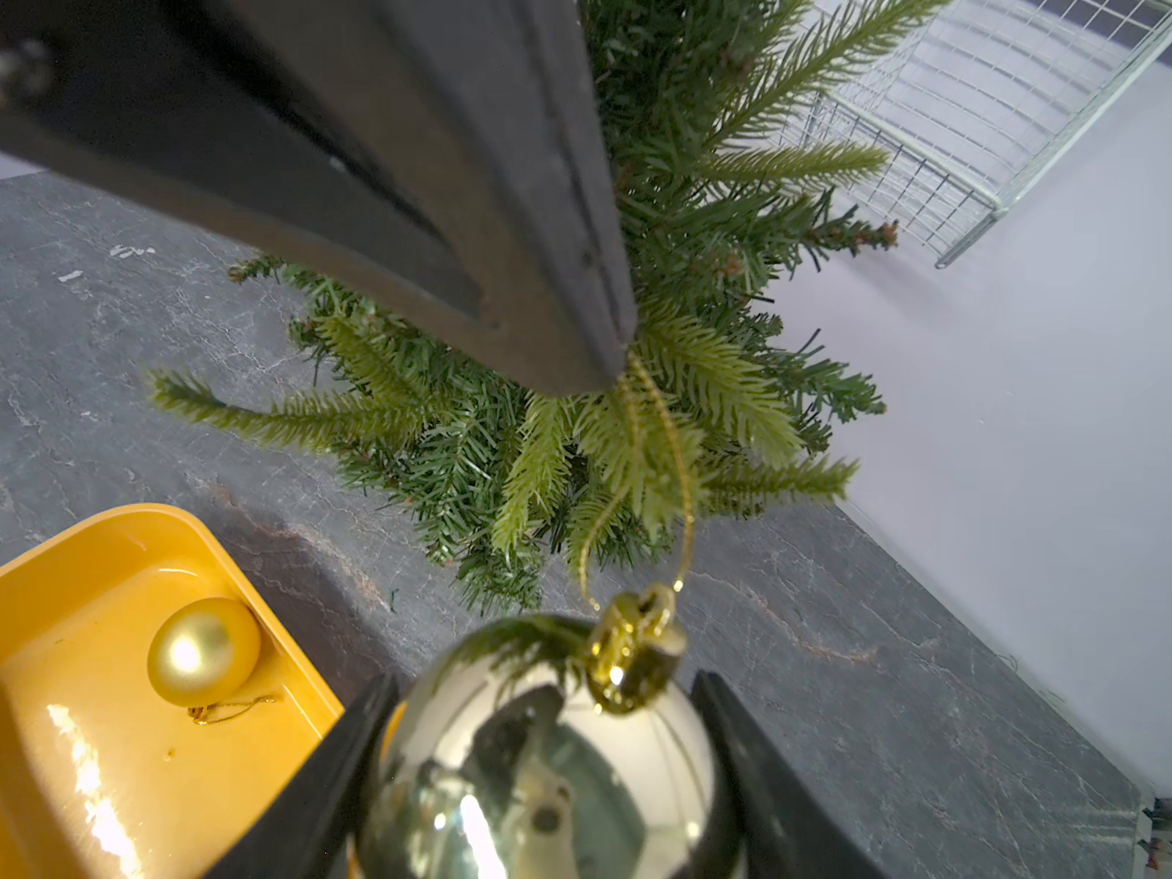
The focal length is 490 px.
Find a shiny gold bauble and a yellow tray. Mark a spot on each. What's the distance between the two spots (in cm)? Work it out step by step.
Shiny gold bauble: pixel (204, 654), depth ≈ 28.8 cm
Yellow tray: pixel (17, 761), depth ≈ 28.3 cm
Gap in the image plane ≈ 11.6 cm
Depth gap = 28.8 - 28.3 = 0.5 cm
Distance = √(gap in the image plane² + depth gap²) = √(11.6² + 0.5²) = 11.6 cm
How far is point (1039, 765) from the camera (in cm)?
41.0
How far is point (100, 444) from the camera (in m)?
0.392
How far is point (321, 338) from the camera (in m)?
0.174
